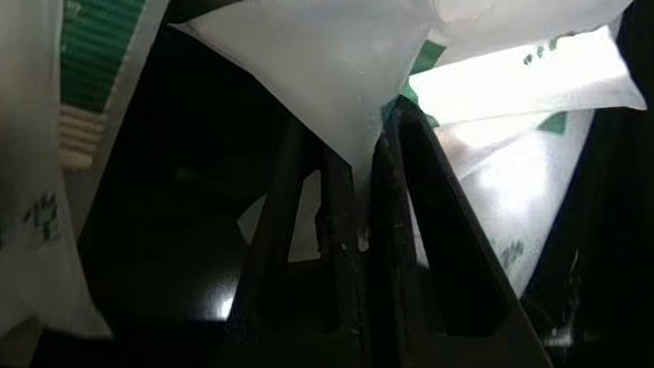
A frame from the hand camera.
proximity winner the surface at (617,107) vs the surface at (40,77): The surface at (40,77).
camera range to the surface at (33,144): 13 centimetres.
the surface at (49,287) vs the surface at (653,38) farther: The surface at (653,38).
